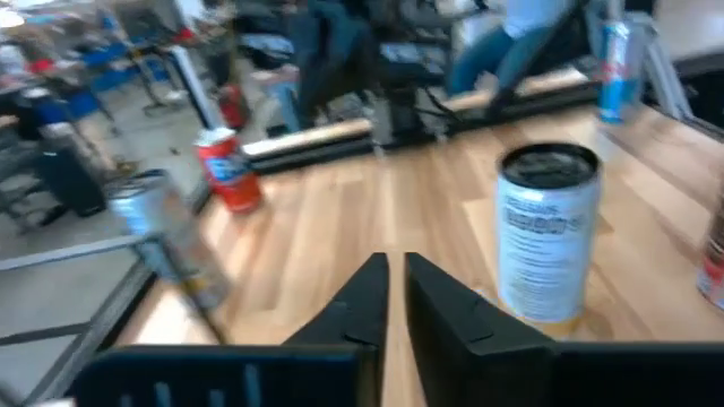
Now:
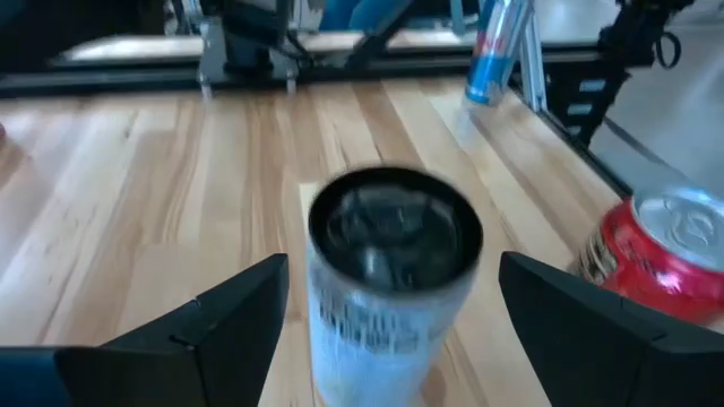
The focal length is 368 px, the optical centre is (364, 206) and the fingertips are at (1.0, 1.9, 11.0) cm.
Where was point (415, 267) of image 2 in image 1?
[562, 181]
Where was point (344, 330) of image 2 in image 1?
[521, 222]
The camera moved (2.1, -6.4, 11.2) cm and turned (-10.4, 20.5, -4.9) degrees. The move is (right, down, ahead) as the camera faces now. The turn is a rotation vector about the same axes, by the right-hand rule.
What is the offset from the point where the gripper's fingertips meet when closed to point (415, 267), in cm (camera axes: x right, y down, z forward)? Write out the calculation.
In image 1: (562, 181)
Lens distortion: small
Without the rotation = (562, 181) rotated by (10.4, -20.5, 4.9) degrees = (421, 129)
Shift in y = 129 - 267 = -138 px
Pixels from centre = 129 - 206 = -77 px
Depth = (focal length * move down - pixels from centre * move ahead) / shift = (368 * (-6.4) - (-77) * 11.2) / (-138) = (-2355.2 - (-862.4)) / (-138) = -1492.8 / (-138) = 10.8 cm
Right of the camera = (x - centre x) * depth / focal length = (415 - 364) * 10.8 / 368 = 1.5 cm
Down from the camera = (y - centre y) * depth / focal length = (267 - 206) * 10.8 / 368 = 1.8 cm
Offset = (right, down, depth) - fingertips = (1.5, 1.8, 10.8) - (1.0, 1.9, 11.0) = (0.5, -0.1, -0.2) cm
Is that point where the fingertips would close? yes
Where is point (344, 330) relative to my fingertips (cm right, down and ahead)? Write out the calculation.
In image 1: (521, 222)
Lens distortion: small
Without the rotation = (521, 222) rotated by (10.4, -20.5, 4.9) degrees = (382, 163)
Shift in y = 163 - 330 = -167 px
Pixels from centre = 163 - 206 = -43 px
Depth = (focal length * move down - pixels from centre * move ahead) / shift = (368 * (-6.4) - (-43) * 11.2) / (-167) = (-2355.2 - (-481.6)) / (-167) = -1873.6 / (-167) = 11.2 cm
Right of the camera = (x - centre x) * depth / focal length = (344 - 364) * 11.2 / 368 = -0.6 cm
Down from the camera = (y - centre y) * depth / focal length = (330 - 206) * 11.2 / 368 = 3.8 cm
Offset = (right, down, depth) - fingertips = (-0.6, 3.8, 11.2) - (1.0, 1.9, 11.0) = (-1.6, 1.9, 0.2) cm
Is that point where the fingertips would close? no
